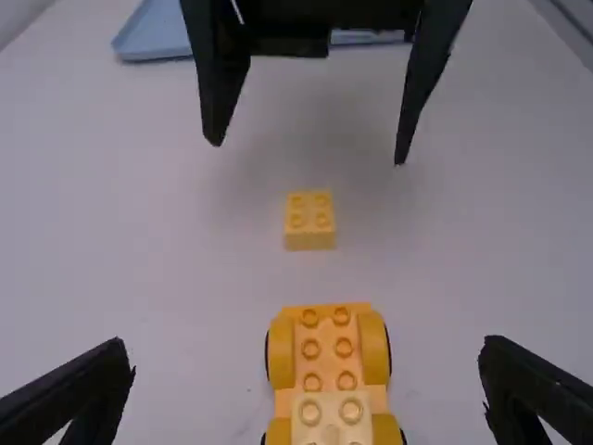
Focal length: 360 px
The alignment correction needed for the paler block near x=331, y=420 in the gripper's own frame is 1.0 centimetres right and 5.9 centimetres down.
The left/right displacement of the loose yellow block near x=310, y=222 relative to the tool tip is 0.3 centimetres right.
The remaining forward travel before the fingers are even with the loose yellow block near x=310, y=222 is 13.6 centimetres.
